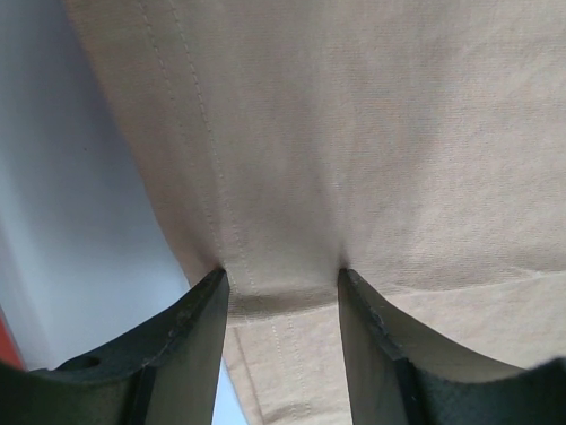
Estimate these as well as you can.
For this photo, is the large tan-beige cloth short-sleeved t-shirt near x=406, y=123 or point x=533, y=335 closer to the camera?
large tan-beige cloth short-sleeved t-shirt near x=406, y=123

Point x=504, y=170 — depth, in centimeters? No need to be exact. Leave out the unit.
13

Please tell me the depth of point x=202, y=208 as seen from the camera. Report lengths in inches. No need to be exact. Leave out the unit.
5

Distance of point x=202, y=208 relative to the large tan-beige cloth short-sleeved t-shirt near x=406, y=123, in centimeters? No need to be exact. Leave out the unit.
6

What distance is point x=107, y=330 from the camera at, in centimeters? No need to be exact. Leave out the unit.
17

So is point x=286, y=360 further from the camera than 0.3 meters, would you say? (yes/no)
No.

